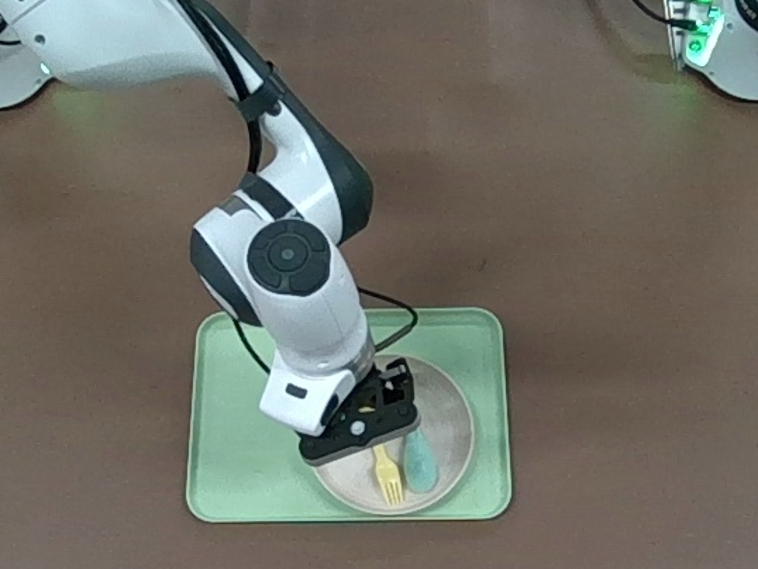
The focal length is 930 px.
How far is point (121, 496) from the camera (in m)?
1.107
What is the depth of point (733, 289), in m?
1.184
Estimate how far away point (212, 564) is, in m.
1.076
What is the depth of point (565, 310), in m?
1.178
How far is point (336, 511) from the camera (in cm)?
108.4
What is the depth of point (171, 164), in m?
1.268
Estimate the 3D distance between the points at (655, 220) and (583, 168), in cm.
11.9
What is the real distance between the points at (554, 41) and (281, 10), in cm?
39.6
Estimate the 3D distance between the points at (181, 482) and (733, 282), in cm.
73.8
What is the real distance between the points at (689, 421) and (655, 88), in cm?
49.7
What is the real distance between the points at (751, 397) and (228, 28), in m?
0.750
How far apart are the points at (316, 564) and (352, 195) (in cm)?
44.9
